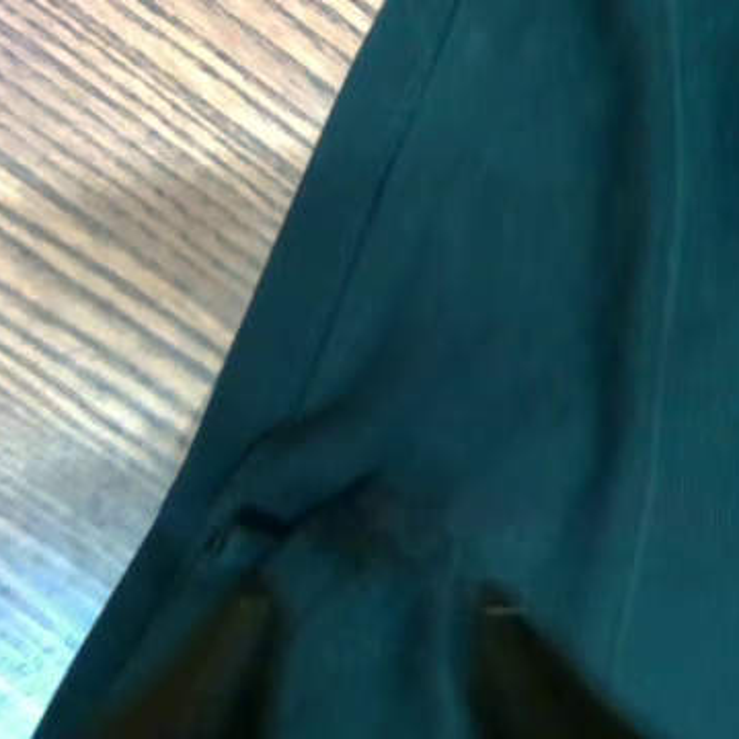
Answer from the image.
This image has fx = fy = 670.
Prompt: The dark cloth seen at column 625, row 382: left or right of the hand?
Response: right

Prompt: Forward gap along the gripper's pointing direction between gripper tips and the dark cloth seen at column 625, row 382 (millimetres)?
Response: ~76 mm

